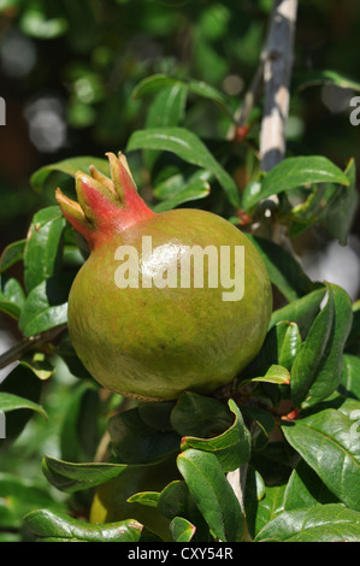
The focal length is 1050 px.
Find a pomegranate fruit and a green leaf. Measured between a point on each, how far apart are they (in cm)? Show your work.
Pomegranate fruit: pixel (160, 293), depth ~ 36.1 cm
Green leaf: pixel (80, 529), depth ~ 38.0 cm
Gap across the image ~ 9.0 cm
Depth gap = 38.0 - 36.1 = 1.9 cm
Total distance = sqrt(gap across the image**2 + depth gap**2) = sqrt(9.0**2 + 1.9**2) = 9.2 cm
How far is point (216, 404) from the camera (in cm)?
38.8
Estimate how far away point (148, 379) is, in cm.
37.4
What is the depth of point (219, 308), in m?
0.37
